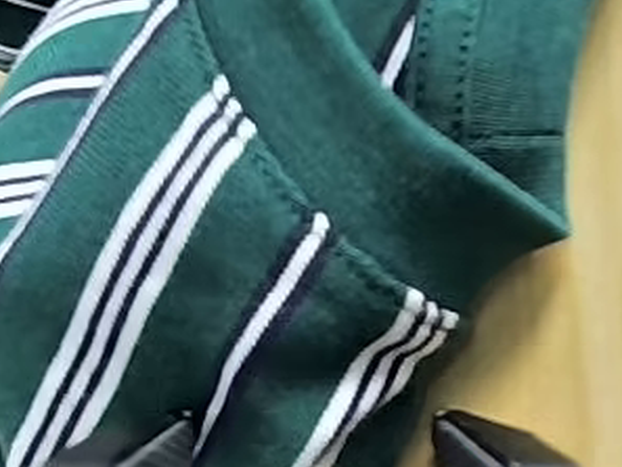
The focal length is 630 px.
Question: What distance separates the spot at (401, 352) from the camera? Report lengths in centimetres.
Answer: ~9.8 cm

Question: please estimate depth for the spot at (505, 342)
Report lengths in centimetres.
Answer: ~10.7 cm

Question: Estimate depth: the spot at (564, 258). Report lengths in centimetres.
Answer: ~10.7 cm

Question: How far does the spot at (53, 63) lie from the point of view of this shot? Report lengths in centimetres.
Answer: ~12.6 cm

